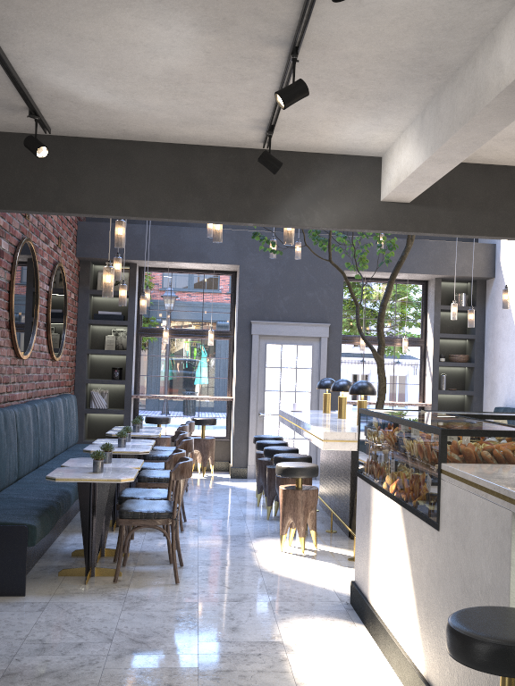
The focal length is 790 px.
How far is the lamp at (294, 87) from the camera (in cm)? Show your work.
Opposite edges: (292, 60), (307, 96)
Real size ≈ 17.7 cm
Size in the image = sqrt((307 - 292)^2 + (96 - 60)^2) = 39 px
Distance from the camera = focal length * real size / size in the image = 790 * 17.7 / 39 = 358.5 cm
